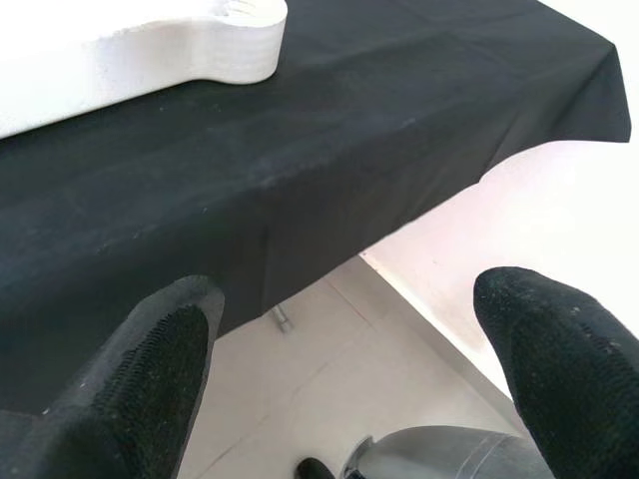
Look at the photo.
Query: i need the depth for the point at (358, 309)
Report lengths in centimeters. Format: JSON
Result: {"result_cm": 102.5}
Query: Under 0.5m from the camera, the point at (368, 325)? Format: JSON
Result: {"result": false}
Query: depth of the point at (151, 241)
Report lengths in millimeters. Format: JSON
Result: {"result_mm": 183}
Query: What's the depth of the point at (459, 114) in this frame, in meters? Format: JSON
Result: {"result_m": 0.309}
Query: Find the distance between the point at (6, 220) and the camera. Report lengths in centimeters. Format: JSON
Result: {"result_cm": 16.3}
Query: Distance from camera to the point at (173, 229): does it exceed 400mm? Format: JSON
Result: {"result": false}
